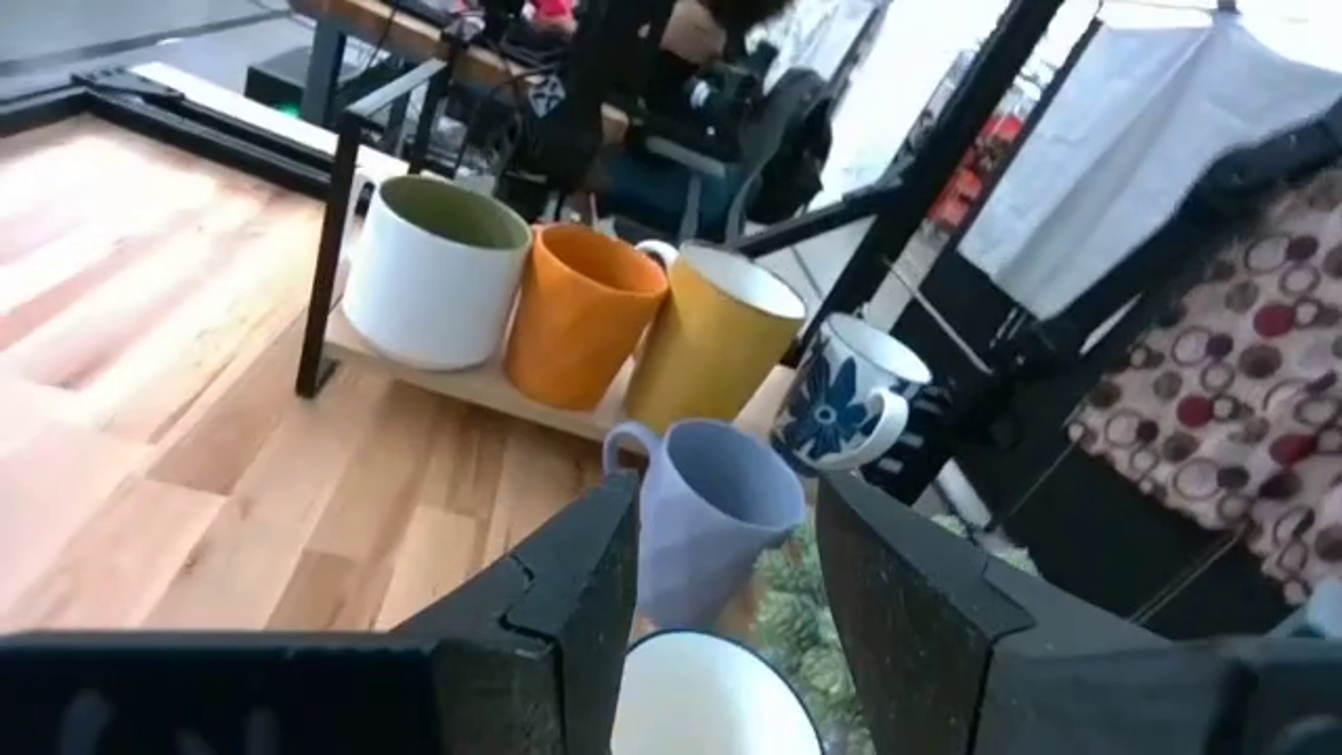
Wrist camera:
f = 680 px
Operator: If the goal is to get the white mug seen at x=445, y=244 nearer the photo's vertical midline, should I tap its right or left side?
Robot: Left.
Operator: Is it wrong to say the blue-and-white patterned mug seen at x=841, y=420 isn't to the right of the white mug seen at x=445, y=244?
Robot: Yes.
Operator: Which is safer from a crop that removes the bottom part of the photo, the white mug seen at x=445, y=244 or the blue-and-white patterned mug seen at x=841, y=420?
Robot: The white mug.
